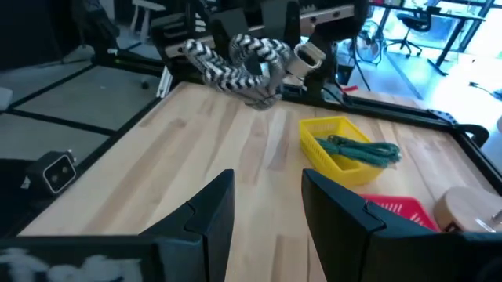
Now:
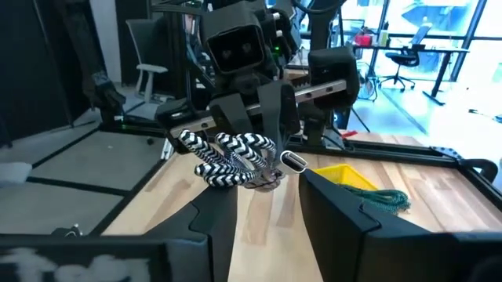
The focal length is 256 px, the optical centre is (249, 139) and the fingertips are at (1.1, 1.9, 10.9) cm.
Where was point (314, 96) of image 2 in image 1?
[319, 22]
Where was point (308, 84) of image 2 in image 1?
[314, 7]
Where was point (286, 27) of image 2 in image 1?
out of view
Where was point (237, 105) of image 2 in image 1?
[239, 22]
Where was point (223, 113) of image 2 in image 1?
[224, 29]
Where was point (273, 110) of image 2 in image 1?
[277, 27]
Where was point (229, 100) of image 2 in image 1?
[231, 15]
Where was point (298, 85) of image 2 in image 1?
[304, 7]
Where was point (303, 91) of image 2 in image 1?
[309, 14]
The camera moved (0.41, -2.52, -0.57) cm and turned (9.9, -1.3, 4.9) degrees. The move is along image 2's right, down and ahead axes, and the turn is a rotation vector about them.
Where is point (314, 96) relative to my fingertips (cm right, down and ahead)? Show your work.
In image 1: (319, 22)
Lens distortion: small
Corrected for the turn = (319, 22) rotated by (-9.9, 1.3, -4.9) degrees = (313, 66)
Disparity in y = 66 - 96 = -30 px
Pixels from centre = 66 - 139 = -73 px
Depth = (focal length * move down - pixels from centre * move ahead) / disparity = (256 * (-2.52) - (-73) * (-0.57)) / (-30) = (-645.12 - 41.61) / (-30) = -686.73 / (-30) = 22.9 cm
Right of the camera = (x - centre x) * depth / focal length = (314 - 249) * 22.9 / 256 = 5.8 cm
Down from the camera = (y - centre y) * depth / focal length = (96 - 139) * 22.9 / 256 = -3.8 cm
From the fingertips = (right, down, depth) - fingertips = (5.8, -3.8, 22.9) - (1.1, 1.9, 10.9) = (4.7, -5.7, 12.0) cm
Between the fingers? no
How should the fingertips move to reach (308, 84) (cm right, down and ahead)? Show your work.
In image 1: (314, 7)
Lens distortion: small
Corrected for the turn = (314, 7) rotated by (-9.9, 1.3, -4.9) degrees = (306, 53)
Disparity in y = 53 - 84 = -31 px
Pixels from centre = 53 - 139 = -86 px
Depth = (focal length * move down - pixels from centre * move ahead) / disparity = (256 * (-2.52) - (-86) * (-0.57)) / (-31) = (-645.12 - 49.02) / (-31) = -694.14 / (-31) = 22.4 cm
Right of the camera = (x - centre x) * depth / focal length = (308 - 249) * 22.4 / 256 = 5.2 cm
Down from the camera = (y - centre y) * depth / focal length = (84 - 139) * 22.4 / 256 = -4.8 cm
From the fingertips = (right, down, depth) - fingertips = (5.2, -4.8, 22.4) - (1.1, 1.9, 10.9) = (4.1, -6.7, 11.5) cm
Between the fingers? no
